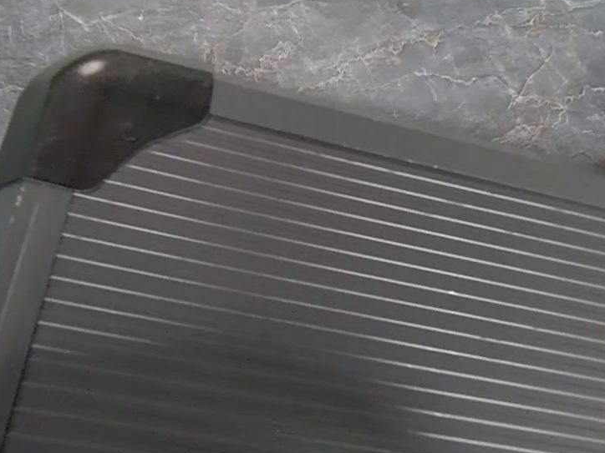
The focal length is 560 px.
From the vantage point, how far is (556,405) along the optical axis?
0.475 feet

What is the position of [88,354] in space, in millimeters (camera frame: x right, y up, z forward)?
(-48, -27, 124)

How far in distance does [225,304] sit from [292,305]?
0.66 inches

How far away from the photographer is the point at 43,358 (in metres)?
0.121

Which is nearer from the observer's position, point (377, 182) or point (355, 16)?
point (377, 182)

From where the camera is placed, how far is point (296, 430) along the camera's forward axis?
128 mm

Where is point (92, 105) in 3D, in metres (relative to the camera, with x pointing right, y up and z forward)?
(-0.053, 0.028, 0.143)

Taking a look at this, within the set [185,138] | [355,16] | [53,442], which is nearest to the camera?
[53,442]

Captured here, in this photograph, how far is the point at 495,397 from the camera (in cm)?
14.2

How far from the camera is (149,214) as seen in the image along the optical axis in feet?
0.456

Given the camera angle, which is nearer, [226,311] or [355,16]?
[226,311]

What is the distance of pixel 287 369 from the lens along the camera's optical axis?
13.3 centimetres

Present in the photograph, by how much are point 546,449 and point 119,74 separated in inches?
5.58

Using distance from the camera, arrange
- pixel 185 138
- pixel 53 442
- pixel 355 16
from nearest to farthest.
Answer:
pixel 53 442, pixel 185 138, pixel 355 16

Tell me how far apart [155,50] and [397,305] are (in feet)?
0.604

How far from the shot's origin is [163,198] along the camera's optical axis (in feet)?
0.464

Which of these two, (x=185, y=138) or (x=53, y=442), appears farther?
(x=185, y=138)

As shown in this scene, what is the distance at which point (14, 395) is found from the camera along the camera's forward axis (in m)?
0.116

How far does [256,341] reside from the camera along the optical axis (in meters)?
0.134

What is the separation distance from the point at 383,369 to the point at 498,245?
0.162 feet

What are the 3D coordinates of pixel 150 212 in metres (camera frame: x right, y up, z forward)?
(-0.038, 0.003, 0.139)

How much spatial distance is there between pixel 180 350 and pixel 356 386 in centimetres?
4.4

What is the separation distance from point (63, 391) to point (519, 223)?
0.127 meters
